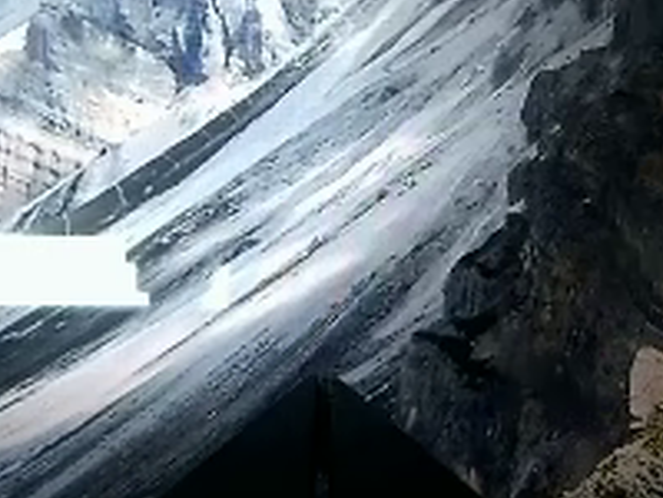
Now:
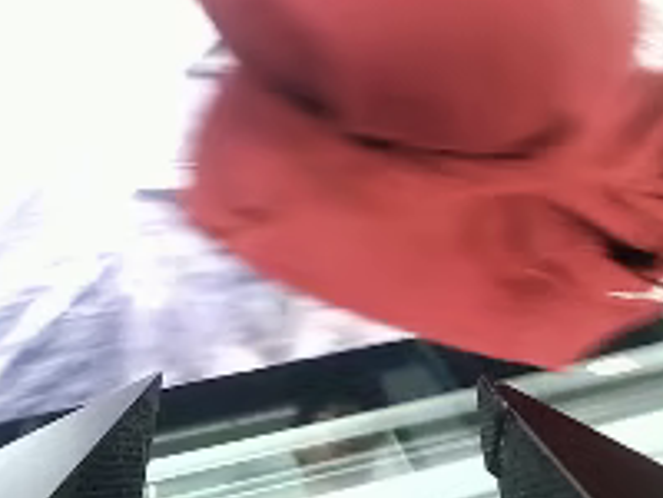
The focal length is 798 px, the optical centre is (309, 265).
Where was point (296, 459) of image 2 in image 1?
out of view
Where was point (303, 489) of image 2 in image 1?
out of view
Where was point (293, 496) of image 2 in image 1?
out of view
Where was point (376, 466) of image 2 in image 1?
out of view
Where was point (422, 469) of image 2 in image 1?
out of view
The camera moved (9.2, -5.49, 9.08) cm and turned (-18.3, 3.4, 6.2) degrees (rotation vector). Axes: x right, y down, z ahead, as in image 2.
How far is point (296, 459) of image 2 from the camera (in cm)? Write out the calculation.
Same point in image 1: out of view, so can't triangulate
Depth ~ 40.9 cm
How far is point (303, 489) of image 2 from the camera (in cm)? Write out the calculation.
Same point in image 1: out of view, so can't triangulate
Depth ~ 41.7 cm
